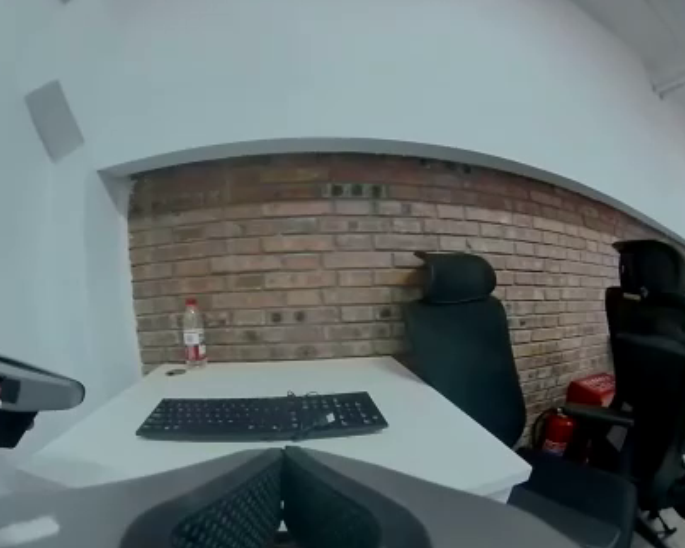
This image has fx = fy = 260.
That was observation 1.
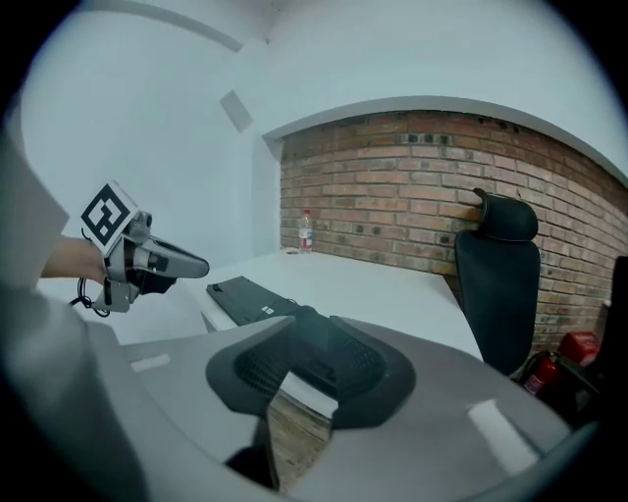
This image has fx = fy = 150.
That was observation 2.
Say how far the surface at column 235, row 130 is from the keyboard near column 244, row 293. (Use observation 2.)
92.3cm.
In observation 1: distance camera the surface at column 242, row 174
80.1cm.
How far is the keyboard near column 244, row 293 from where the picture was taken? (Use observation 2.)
34.5cm.
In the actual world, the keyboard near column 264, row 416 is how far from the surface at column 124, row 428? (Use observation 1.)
28.2cm.
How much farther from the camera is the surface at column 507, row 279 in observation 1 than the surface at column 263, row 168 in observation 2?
21.2cm.
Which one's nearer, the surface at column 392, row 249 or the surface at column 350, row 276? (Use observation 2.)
The surface at column 350, row 276.
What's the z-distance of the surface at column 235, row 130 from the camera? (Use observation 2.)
69.1cm.
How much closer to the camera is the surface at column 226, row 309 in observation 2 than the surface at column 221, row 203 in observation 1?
50.1cm.
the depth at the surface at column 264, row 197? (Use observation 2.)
81.4cm.
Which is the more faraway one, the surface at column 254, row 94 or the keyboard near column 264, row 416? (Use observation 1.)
The surface at column 254, row 94.
